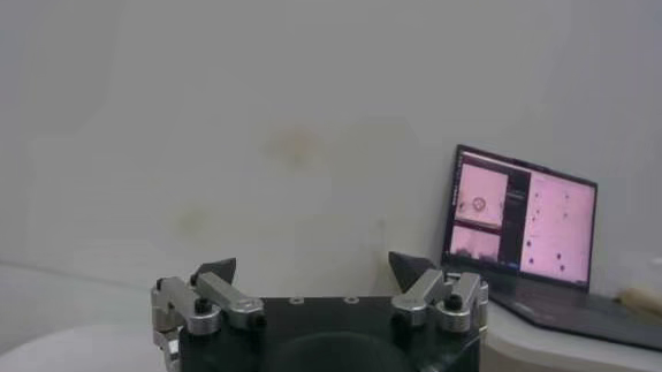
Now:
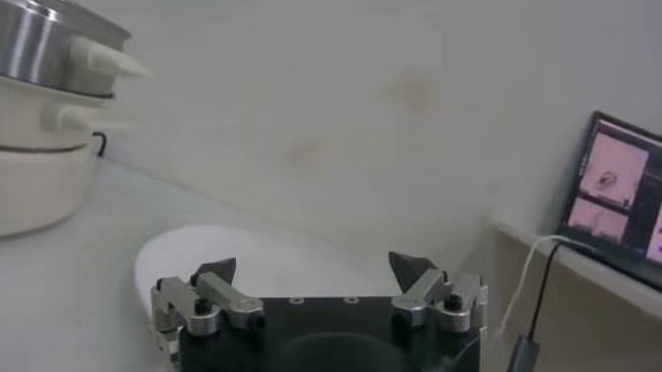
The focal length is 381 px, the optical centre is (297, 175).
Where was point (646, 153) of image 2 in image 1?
[505, 176]
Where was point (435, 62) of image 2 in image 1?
[307, 117]
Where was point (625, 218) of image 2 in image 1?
[498, 237]
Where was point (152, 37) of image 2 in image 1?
[12, 123]
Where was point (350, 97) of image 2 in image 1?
[230, 160]
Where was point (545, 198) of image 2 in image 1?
[428, 229]
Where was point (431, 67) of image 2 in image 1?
[304, 122]
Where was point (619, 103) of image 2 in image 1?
[477, 134]
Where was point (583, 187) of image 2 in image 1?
[458, 215]
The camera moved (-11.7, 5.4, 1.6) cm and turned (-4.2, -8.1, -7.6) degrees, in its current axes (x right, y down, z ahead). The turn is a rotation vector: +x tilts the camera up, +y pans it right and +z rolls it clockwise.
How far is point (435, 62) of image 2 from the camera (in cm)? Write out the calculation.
Same point in image 1: (307, 117)
Lens distortion: small
Without the rotation = (307, 117) rotated by (4.2, 8.1, 7.6) degrees = (372, 92)
Parallax in x = 372 − 435 = -63 px
Pixels from centre = 372 − 297 = 75 px
Depth = (focal length × move right − pixels from centre × move ahead) ÷ parallax = (381 × (-11.7) − 75 × 1.6) ÷ (-63) = (-4457.7 − 120) ÷ (-63) = -4577.7 ÷ (-63) = 72.7 cm
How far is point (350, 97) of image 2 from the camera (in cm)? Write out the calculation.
Same point in image 1: (230, 160)
Lens distortion: small
Without the rotation = (230, 160) rotated by (4.2, 8.1, 7.6) degrees = (289, 127)
Parallax in x = 289 − 350 = -61 px
Pixels from centre = 289 − 297 = -8 px
Depth = (focal length × move right − pixels from centre × move ahead) ÷ parallax = (381 × (-11.7) − (-8) × 1.6) ÷ (-61) = (-4457.7 − (-12.8)) ÷ (-61) = -4444.9 ÷ (-61) = 72.9 cm
